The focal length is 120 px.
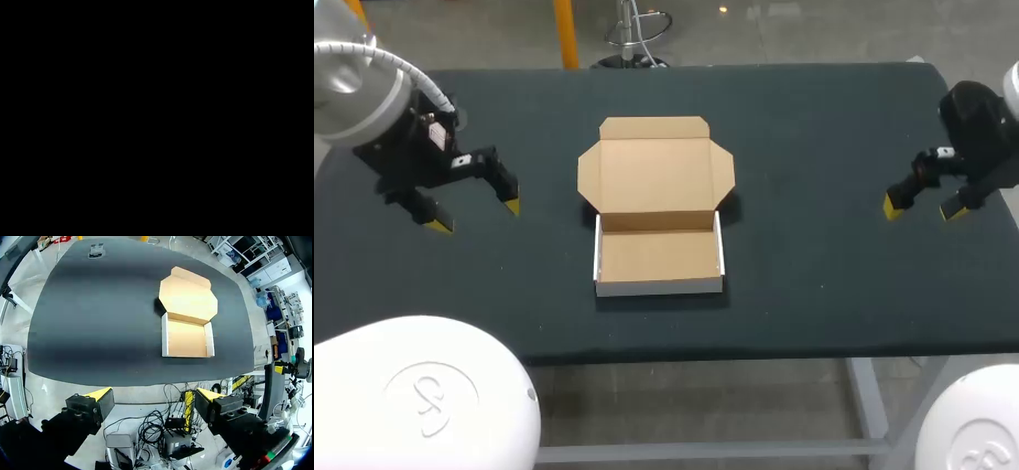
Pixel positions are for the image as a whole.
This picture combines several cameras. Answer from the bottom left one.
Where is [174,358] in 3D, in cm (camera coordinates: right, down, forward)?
(6.2, 1.6, 40.1)

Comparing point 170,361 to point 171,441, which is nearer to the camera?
point 170,361

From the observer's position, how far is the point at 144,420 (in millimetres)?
967

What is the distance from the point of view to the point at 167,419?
103.3 centimetres

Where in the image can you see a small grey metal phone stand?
(96,251)

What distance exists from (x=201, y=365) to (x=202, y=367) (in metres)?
0.011

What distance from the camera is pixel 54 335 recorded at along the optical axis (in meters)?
0.276

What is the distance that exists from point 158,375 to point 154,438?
0.983m

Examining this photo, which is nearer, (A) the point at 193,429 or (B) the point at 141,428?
(B) the point at 141,428

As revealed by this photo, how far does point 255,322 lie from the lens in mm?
2175

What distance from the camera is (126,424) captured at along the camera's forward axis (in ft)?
3.010

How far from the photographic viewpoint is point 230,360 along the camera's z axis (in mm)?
505

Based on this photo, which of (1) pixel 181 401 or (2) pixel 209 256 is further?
(2) pixel 209 256

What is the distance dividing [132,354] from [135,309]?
15.0 cm

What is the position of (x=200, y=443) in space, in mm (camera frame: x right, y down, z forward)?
(663, 1353, 1295)

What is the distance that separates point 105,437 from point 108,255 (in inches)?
54.97

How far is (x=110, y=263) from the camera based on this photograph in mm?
360

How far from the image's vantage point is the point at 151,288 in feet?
1.327
